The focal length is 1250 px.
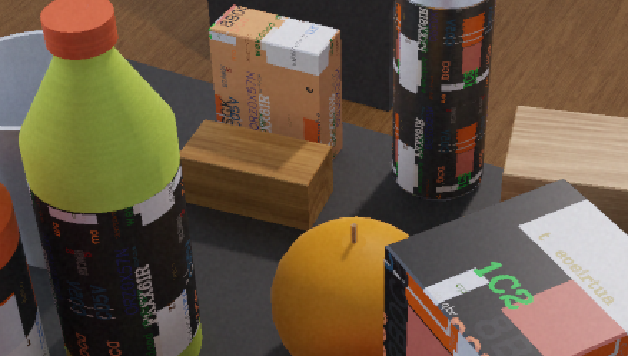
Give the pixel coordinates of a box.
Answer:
[278, 76]

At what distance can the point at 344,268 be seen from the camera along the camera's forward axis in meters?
0.568

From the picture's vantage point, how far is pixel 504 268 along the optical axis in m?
0.381

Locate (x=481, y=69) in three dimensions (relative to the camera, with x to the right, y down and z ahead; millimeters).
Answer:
(89, -58, 666)

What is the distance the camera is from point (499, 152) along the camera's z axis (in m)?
2.244

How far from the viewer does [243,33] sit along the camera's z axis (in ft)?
2.317

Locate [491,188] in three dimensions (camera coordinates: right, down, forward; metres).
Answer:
(0.103, 0.006, 0.726)

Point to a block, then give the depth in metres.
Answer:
[256, 173], 0.688 metres

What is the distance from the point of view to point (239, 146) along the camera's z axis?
27.88 inches

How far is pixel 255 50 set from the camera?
2.315 ft

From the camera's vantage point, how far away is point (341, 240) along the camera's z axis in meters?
0.580

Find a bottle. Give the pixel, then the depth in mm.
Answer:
(110, 208), 536 mm

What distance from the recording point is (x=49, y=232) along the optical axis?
555 millimetres
